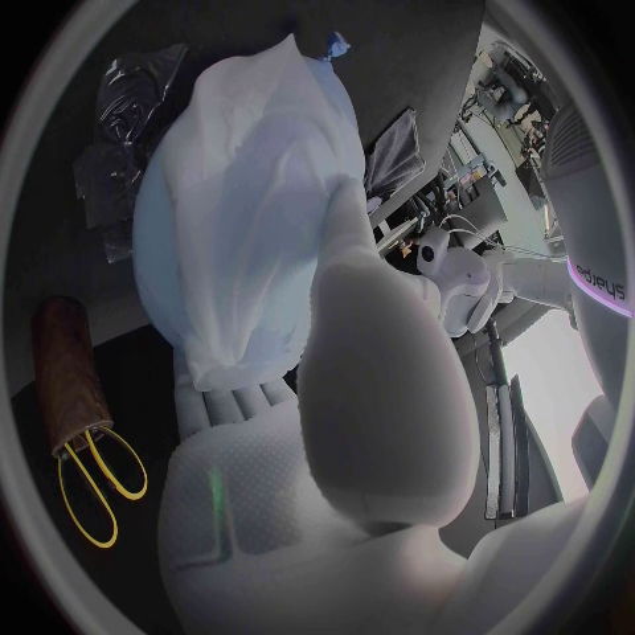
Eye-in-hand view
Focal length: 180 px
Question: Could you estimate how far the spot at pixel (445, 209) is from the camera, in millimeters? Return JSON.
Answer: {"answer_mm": 611}

